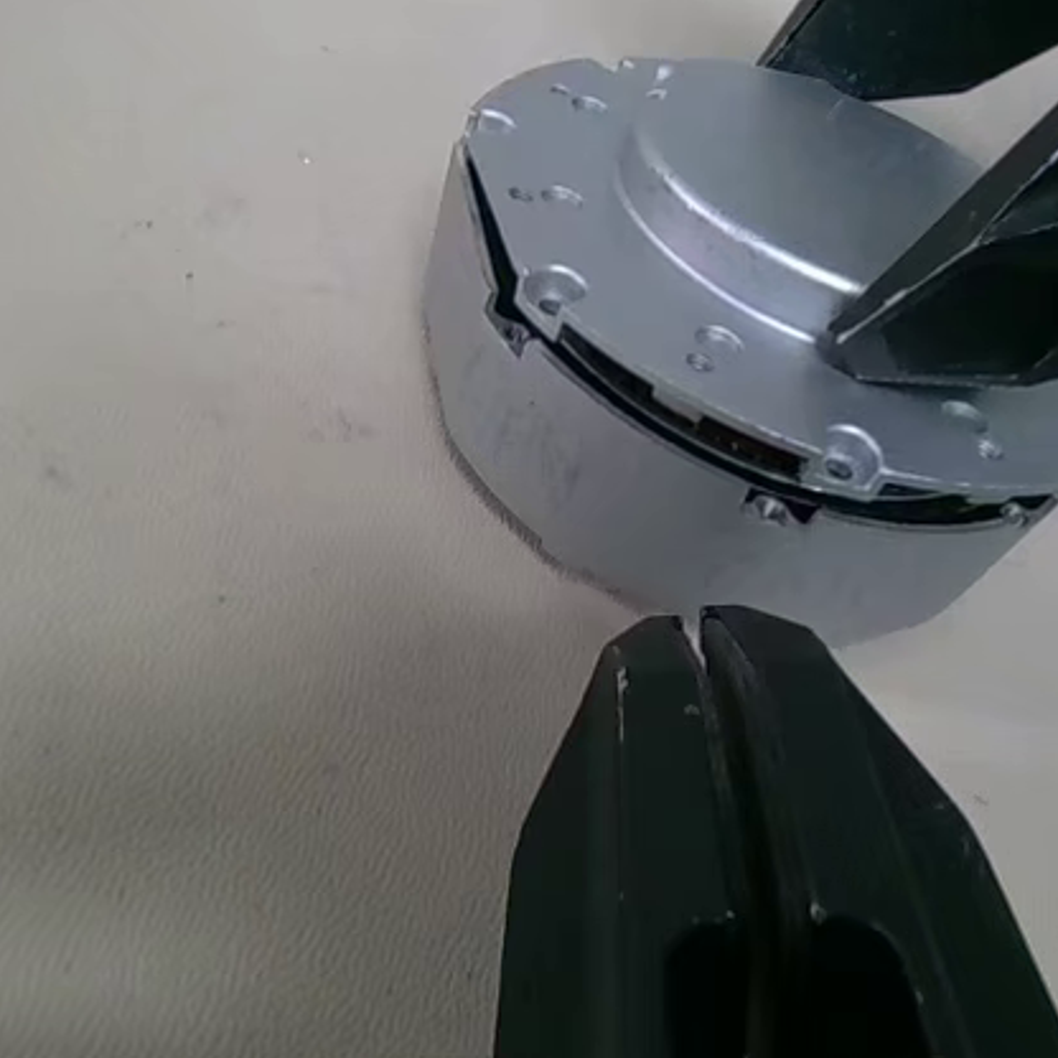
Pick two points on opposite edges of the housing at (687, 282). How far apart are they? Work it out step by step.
Real size ≈ 9.6 cm
Endpoints: (507, 82), (964, 590)
Size in pixels = √((964 − 507)² + (590 − 82)²) = 683 px
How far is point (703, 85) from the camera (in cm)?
14.3
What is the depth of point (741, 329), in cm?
11.6
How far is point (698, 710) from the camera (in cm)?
7.6
